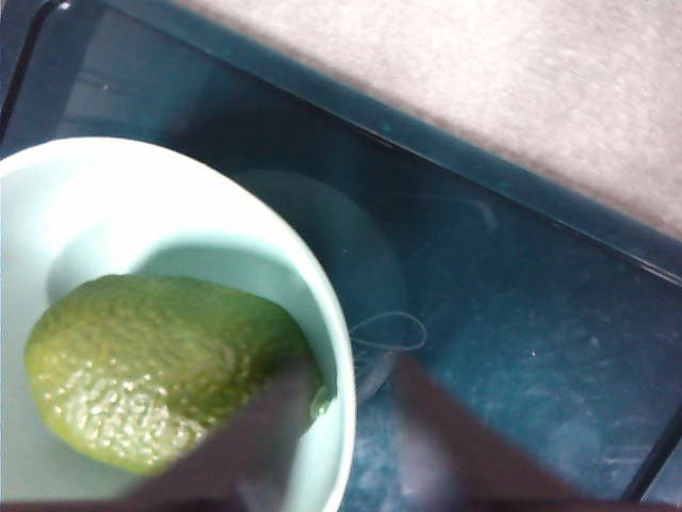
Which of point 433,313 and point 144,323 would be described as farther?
point 433,313

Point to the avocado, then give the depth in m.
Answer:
(150, 373), 0.112 m

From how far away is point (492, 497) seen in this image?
0.216 ft

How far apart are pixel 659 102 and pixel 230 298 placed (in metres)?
0.133

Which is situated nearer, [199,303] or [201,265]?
[199,303]

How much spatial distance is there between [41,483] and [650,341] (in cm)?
17.9

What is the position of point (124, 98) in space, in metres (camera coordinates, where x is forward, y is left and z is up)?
(0.167, 0.078, 0.054)

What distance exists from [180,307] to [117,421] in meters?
0.029

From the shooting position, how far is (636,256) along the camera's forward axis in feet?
0.459

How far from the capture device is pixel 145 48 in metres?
0.163

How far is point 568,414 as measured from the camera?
5.88 inches

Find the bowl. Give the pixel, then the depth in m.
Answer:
(161, 172), 0.119 m

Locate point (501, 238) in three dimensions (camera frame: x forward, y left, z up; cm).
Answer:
(14.8, -4.7, 0.5)

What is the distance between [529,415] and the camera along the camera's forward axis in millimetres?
152

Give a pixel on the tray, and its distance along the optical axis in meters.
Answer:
(512, 321), 0.150 meters

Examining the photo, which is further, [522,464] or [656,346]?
[656,346]

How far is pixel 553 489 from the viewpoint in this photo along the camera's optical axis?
0.223 feet

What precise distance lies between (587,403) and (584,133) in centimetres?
8.2

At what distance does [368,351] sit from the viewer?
0.522ft

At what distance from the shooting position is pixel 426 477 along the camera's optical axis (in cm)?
8.6
